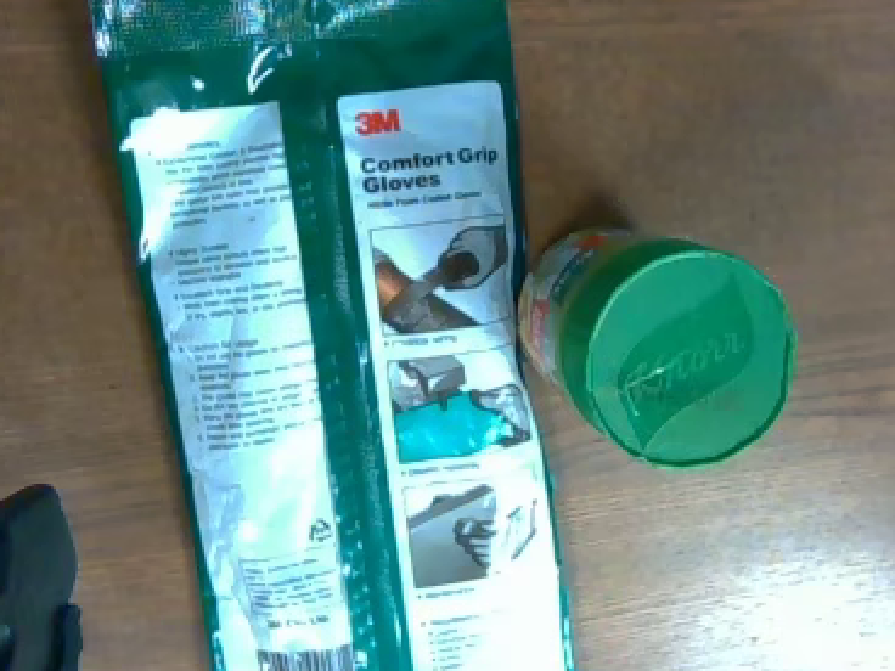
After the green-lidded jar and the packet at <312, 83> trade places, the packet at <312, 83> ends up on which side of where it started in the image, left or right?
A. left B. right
B
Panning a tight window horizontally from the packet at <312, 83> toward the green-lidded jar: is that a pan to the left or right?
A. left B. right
B
